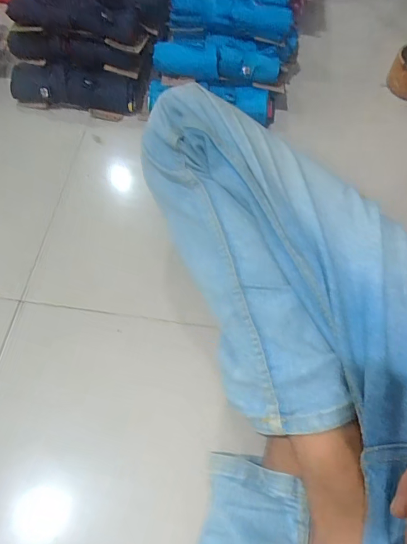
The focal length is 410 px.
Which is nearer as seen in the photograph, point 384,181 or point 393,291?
point 393,291

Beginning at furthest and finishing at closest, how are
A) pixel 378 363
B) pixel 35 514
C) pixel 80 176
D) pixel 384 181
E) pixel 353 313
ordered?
pixel 384 181 → pixel 80 176 → pixel 35 514 → pixel 353 313 → pixel 378 363

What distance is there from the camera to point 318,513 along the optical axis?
0.312 meters

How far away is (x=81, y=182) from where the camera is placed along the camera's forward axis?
580 millimetres

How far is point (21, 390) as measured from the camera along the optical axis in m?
0.440

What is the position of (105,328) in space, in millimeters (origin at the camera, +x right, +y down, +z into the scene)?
(-113, 64, 467)

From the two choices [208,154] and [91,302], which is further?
[91,302]

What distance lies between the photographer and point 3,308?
475 mm

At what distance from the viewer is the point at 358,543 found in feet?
0.954

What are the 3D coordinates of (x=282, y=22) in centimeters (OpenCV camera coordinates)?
(12.4, -38.9, 64.1)

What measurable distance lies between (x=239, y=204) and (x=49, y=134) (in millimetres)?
421

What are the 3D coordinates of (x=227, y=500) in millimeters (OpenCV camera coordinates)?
(19, 187, 332)

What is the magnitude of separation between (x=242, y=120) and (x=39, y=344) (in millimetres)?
326

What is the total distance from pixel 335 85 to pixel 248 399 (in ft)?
1.911

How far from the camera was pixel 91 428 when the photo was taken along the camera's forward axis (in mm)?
436

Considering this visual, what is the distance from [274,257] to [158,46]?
17.76 inches

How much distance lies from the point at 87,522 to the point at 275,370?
24.1cm

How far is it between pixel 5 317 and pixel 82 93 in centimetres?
37.7

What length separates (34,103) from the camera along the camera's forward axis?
65.1cm

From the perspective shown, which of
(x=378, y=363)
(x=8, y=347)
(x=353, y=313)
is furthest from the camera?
(x=8, y=347)

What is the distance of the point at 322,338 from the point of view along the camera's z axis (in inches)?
13.68

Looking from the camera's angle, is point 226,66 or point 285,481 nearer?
point 285,481

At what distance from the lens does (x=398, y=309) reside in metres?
0.350
